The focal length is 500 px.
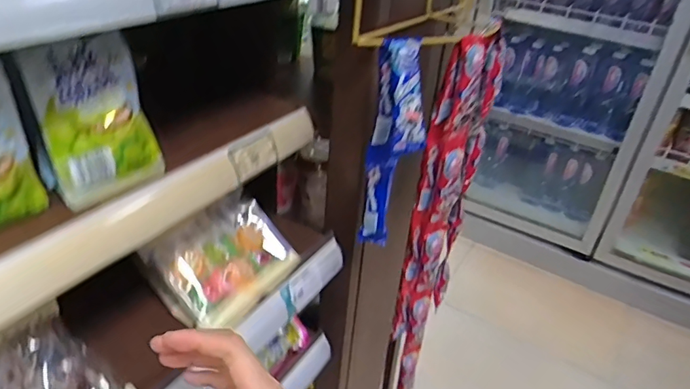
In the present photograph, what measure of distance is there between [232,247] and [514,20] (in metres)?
1.588

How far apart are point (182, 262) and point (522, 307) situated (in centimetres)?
153.3

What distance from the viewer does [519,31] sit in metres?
1.732

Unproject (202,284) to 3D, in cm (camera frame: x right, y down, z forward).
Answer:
(-15.1, 9.5, 52.8)

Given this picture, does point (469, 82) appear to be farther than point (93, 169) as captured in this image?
Yes

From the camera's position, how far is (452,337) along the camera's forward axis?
1.600m

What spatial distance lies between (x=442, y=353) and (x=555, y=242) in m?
0.637

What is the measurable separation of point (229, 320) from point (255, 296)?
1.51 inches

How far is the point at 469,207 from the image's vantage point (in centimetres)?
192.9

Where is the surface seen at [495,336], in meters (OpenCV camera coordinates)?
(0.484, 0.457, 1.592)

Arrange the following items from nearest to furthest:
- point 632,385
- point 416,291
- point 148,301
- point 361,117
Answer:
point 148,301 < point 361,117 < point 416,291 < point 632,385

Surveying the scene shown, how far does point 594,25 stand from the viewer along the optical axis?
1691mm

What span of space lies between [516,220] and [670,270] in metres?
0.544

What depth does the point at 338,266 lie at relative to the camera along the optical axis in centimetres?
66.0

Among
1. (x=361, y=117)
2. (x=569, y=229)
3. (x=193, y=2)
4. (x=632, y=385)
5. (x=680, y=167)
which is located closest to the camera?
(x=193, y=2)

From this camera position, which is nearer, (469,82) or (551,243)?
(469,82)

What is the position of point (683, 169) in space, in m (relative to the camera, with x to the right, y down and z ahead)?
(1.171, -0.085, 1.711)

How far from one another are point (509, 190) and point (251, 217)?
157.5 centimetres

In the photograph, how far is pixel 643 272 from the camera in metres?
1.780

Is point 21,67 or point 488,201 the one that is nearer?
point 21,67

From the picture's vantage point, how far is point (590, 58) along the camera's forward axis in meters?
1.743

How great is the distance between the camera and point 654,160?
179.0 cm

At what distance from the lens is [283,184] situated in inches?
32.77
